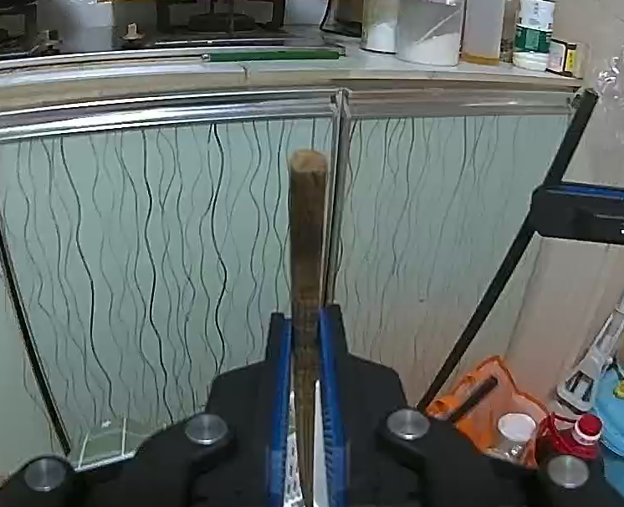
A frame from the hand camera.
* **camera depth of the point at (428,304):** 857 mm
* **the point at (562,478) distance to camera:** 67 mm
* **d(the point at (562,478), the point at (435,347)):** 890 mm
* **camera range to the point at (435,347):** 925 mm
* **distance to the point at (371,63) minus distance to the point at (47,497):** 605 mm
* **sensor-to-point at (222,64) distance:** 597 mm
* **the point at (40,53) camera depth:** 589 mm
